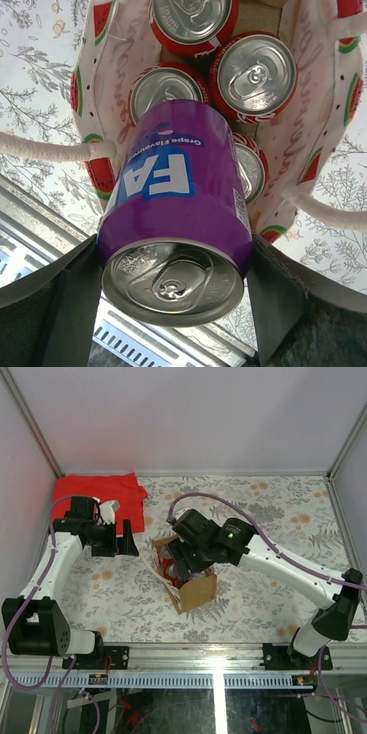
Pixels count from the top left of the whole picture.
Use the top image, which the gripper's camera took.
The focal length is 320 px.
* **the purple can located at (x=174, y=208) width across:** 6 cm
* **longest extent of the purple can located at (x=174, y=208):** 11 cm
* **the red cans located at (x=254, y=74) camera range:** 22 cm
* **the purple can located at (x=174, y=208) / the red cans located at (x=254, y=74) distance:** 15 cm
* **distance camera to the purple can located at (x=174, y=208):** 11 cm
